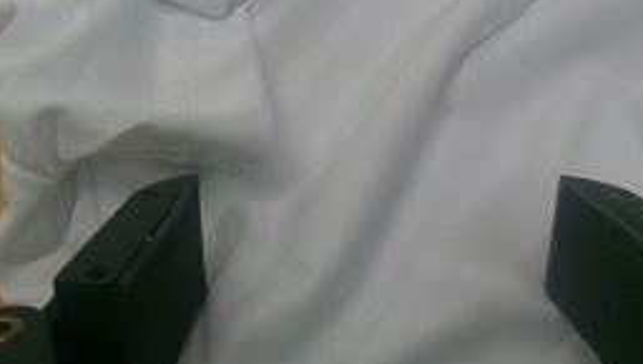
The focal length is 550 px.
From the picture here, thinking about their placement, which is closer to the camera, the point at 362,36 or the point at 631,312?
the point at 631,312

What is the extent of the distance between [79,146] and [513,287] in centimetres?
8.1

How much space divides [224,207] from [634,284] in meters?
0.066

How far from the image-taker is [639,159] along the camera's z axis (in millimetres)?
101

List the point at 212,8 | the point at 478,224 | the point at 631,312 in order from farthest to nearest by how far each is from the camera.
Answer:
the point at 212,8 > the point at 478,224 > the point at 631,312

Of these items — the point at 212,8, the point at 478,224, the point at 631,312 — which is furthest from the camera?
the point at 212,8

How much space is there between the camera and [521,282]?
92 millimetres

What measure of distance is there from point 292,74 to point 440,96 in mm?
31

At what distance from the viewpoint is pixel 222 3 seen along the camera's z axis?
0.119 m

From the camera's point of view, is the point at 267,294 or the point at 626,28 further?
the point at 626,28

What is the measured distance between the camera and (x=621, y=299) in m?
0.074

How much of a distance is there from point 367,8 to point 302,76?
0.087 feet

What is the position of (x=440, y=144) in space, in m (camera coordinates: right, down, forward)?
(0.023, -0.007, 0.104)

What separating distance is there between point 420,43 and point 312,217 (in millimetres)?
46

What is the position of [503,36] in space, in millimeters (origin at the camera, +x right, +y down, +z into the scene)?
(40, -32, 119)

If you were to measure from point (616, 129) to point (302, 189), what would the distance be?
0.205 feet

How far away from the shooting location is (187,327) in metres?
0.086

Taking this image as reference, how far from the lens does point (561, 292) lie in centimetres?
8.8

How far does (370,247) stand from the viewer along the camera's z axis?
0.310 feet

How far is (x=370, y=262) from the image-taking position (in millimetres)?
94

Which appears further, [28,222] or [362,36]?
[362,36]

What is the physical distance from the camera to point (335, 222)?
95 millimetres

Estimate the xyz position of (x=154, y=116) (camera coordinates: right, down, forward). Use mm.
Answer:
(-31, -12, 101)
